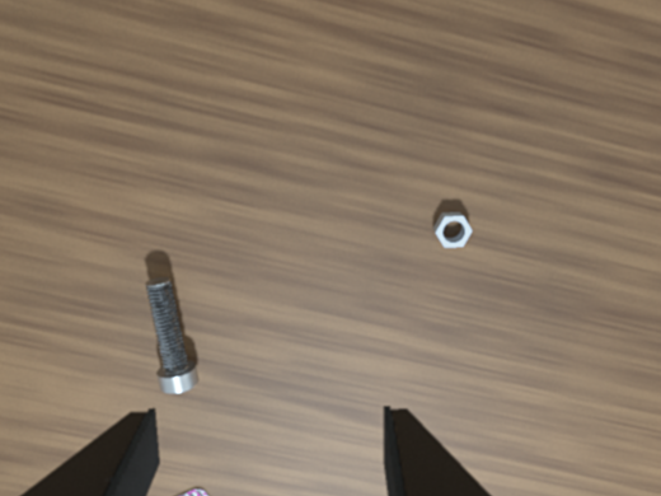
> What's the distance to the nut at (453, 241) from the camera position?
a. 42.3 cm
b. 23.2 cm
b. 23.2 cm
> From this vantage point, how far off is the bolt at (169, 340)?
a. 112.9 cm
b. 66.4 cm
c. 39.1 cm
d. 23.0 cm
d. 23.0 cm
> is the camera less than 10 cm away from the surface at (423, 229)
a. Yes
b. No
b. No
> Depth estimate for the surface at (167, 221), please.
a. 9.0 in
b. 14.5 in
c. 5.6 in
a. 9.0 in
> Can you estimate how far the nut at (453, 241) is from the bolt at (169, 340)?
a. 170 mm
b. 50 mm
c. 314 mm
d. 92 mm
d. 92 mm
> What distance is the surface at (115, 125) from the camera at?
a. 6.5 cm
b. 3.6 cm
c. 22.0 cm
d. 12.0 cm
c. 22.0 cm
